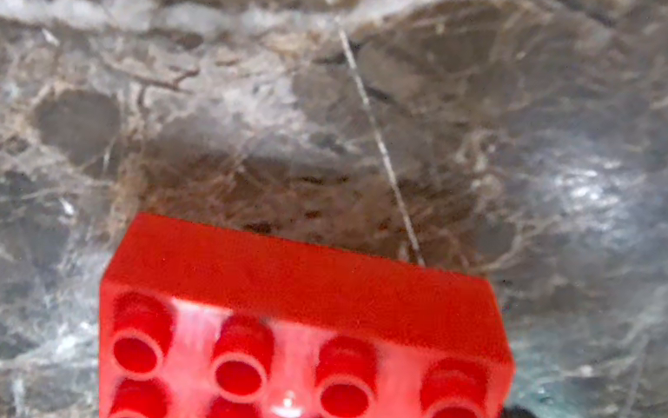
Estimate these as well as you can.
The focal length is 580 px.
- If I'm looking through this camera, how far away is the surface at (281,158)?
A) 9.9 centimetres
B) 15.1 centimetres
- A
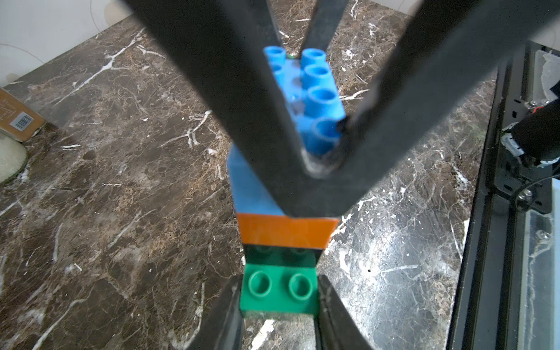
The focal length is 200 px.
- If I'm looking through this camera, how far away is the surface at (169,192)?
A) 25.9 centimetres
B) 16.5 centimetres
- A
